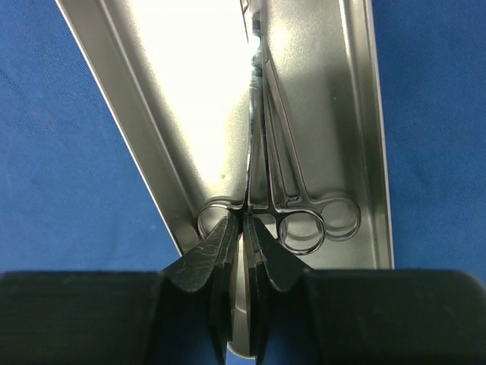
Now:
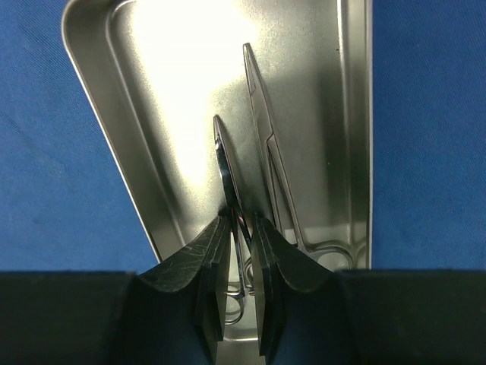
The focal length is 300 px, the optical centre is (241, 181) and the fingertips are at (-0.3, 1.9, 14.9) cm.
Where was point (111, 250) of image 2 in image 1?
[110, 211]
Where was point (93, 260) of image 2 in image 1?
[93, 224]
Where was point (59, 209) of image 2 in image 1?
[55, 167]
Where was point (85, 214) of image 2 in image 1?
[81, 172]
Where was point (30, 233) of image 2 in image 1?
[29, 195]
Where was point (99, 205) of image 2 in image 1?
[94, 161]
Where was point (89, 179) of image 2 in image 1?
[83, 132]
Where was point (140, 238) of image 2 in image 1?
[139, 196]
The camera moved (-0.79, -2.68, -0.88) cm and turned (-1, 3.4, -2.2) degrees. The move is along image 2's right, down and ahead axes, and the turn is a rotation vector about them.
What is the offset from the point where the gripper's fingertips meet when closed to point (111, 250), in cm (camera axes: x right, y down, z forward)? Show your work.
Same point in image 1: (110, 211)
Lens distortion: small
With the camera's turn undone = (110, 211) rotated by (1, -3.4, 2.2) degrees = (87, 201)
Shift in y = 201 - 250 = -49 px
Pixels from centre = 201 - 181 = 20 px
Depth = (focal length × move down - pixels from centre × move ahead) / shift = (300 × (-2.68) - 20 × (-0.88)) / (-49) = (-804 - (-17.6)) / (-49) = -786.4 / (-49) = 16.0 cm
Right of the camera = (x - centre x) × depth / focal length = (111 - 241) × 16.0 / 300 = -6.9 cm
Down from the camera = (y - centre y) × depth / focal length = (250 - 181) × 16.0 / 300 = 3.7 cm
Offset = (right, down, depth) - fingertips = (-6.9, 3.7, 16.0) - (-0.3, 1.9, 14.9) = (-6.6, 1.8, 1.1) cm
Between the fingers? no
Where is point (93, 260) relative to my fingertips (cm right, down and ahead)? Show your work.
Same point in image 1: (93, 224)
Lens distortion: small
With the camera's turn undone = (93, 224) rotated by (1, -3.4, 2.2) degrees = (69, 214)
Shift in y = 214 - 260 = -46 px
Pixels from centre = 214 - 181 = 33 px
Depth = (focal length × move down - pixels from centre × move ahead) / shift = (300 × (-2.68) - 33 × (-0.88)) / (-46) = (-804 - (-29.04)) / (-46) = -774.96 / (-46) = 16.8 cm
Right of the camera = (x - centre x) × depth / focal length = (93 - 241) × 16.8 / 300 = -8.3 cm
Down from the camera = (y - centre y) × depth / focal length = (260 - 181) × 16.8 / 300 = 4.4 cm
Offset = (right, down, depth) - fingertips = (-8.3, 4.4, 16.8) - (-0.3, 1.9, 14.9) = (-8.0, 2.5, 1.9) cm
Between the fingers? no
